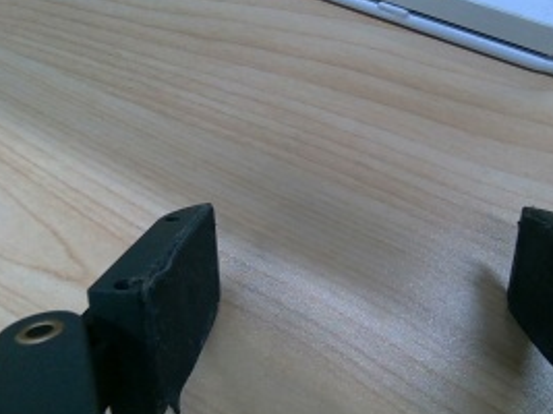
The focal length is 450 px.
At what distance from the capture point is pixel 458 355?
9.4 centimetres

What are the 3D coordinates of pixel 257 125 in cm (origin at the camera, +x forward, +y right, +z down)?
(13.1, -0.5, -2.3)

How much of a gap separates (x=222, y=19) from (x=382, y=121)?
0.220 ft

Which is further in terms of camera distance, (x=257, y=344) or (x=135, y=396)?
(x=257, y=344)

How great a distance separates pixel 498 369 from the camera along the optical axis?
91 mm

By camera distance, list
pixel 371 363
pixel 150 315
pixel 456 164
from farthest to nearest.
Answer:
1. pixel 456 164
2. pixel 371 363
3. pixel 150 315

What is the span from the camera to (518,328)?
0.313 feet

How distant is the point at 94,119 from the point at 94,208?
3.1 centimetres

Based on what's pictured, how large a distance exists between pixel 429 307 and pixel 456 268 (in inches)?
0.49

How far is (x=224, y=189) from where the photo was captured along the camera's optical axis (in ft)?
0.399

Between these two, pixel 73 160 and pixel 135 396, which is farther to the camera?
pixel 73 160

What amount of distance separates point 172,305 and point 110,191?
0.062 meters

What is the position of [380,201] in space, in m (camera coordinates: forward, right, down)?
(0.115, 0.027, -0.001)

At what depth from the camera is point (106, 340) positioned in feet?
0.218

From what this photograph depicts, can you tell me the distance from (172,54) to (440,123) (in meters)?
0.086

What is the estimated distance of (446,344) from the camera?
0.313 feet

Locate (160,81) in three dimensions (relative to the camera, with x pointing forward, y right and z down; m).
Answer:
(0.143, -0.035, -0.038)

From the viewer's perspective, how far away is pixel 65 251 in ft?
0.383

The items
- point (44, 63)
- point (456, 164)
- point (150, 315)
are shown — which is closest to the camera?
point (150, 315)

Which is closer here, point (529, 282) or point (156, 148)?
point (529, 282)

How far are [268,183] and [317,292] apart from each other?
0.033 meters

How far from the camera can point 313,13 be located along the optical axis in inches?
6.06

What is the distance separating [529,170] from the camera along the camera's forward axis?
0.116 m
